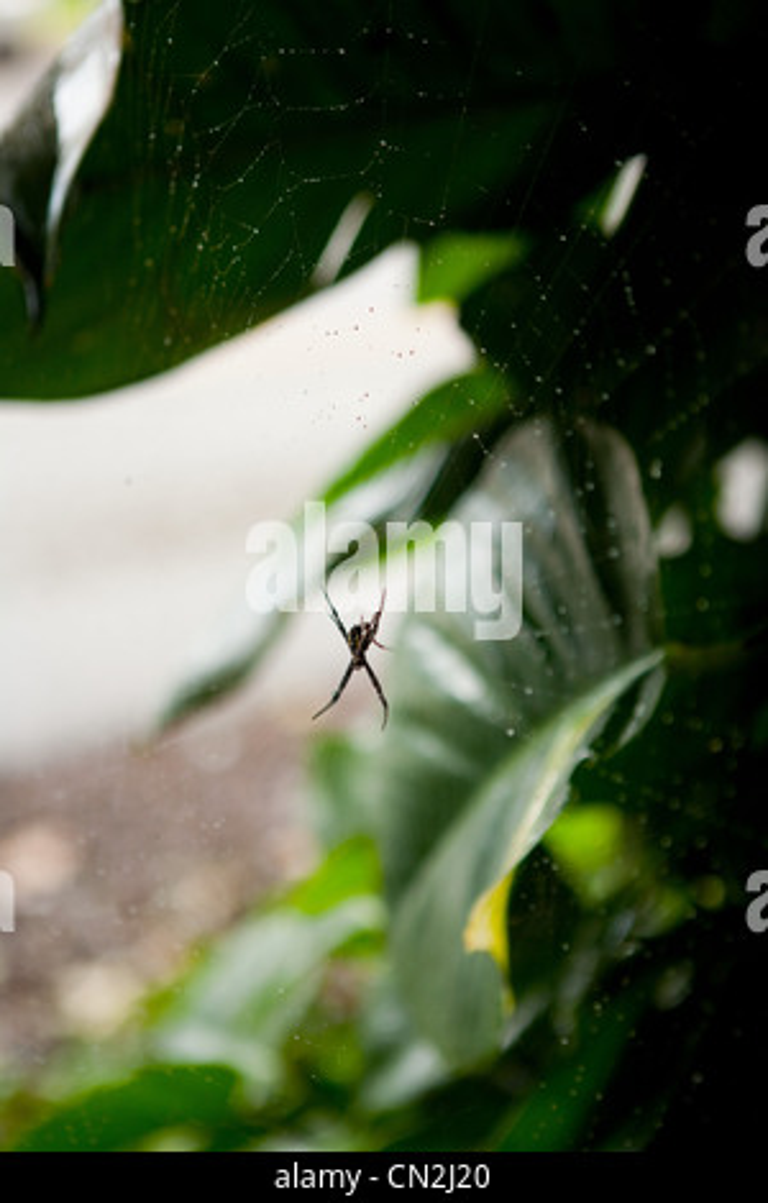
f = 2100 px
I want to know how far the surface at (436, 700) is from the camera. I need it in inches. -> 32.4
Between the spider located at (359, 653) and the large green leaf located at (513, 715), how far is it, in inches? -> 4.4
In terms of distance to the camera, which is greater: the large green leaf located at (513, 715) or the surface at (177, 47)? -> large green leaf located at (513, 715)
